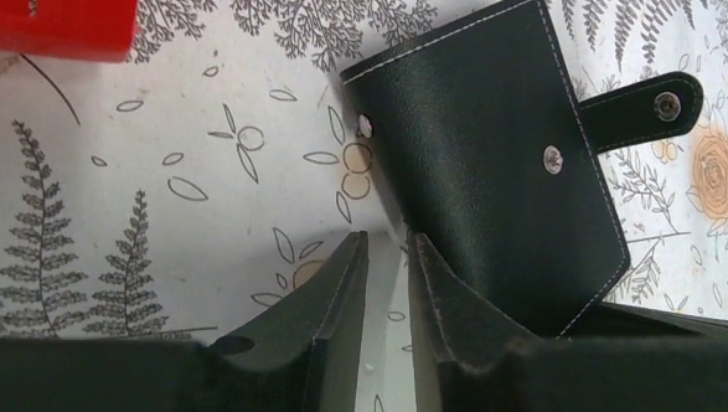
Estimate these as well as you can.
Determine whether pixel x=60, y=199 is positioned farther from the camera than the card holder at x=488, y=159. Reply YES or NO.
NO
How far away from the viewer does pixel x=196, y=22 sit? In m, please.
0.135 m
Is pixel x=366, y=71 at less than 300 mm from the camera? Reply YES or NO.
YES
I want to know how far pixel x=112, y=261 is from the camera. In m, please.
0.124 m
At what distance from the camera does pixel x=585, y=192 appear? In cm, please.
17.4 cm
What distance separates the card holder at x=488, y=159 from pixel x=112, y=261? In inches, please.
4.0 in
